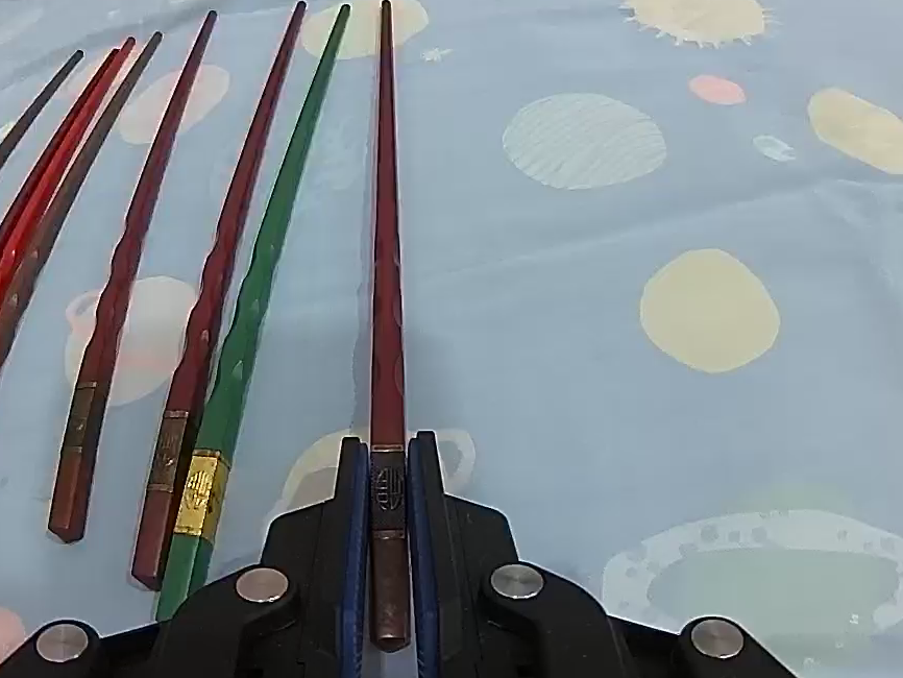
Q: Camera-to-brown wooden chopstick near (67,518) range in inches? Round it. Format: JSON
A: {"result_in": 5}
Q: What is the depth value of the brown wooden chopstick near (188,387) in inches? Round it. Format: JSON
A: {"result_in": 6}
